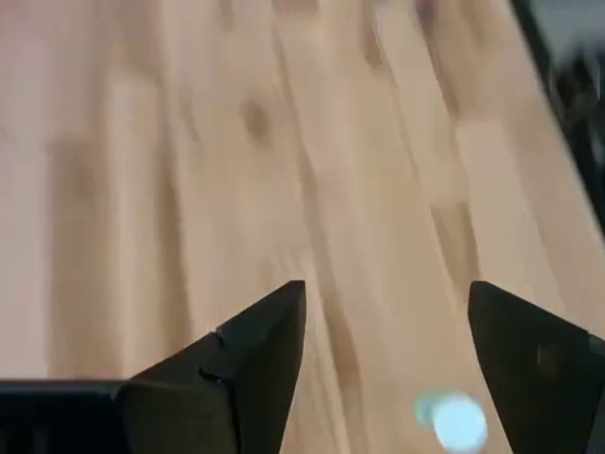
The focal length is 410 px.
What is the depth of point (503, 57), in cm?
38.2
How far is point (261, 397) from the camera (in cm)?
6.8
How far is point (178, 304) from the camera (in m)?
0.282
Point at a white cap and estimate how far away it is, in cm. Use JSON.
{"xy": [458, 420], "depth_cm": 27.9}
